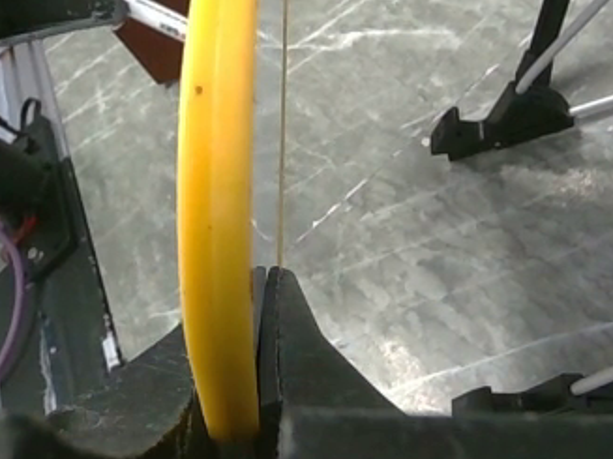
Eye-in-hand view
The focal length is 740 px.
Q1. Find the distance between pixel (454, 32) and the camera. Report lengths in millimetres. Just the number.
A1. 462

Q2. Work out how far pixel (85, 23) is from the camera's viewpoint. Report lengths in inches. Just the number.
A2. 13.1

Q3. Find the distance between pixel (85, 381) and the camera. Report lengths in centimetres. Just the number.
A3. 52.6

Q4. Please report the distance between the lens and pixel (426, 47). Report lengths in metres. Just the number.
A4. 0.471

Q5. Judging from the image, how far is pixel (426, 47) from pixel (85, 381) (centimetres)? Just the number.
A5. 33.0

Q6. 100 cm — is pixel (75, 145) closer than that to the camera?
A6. Yes

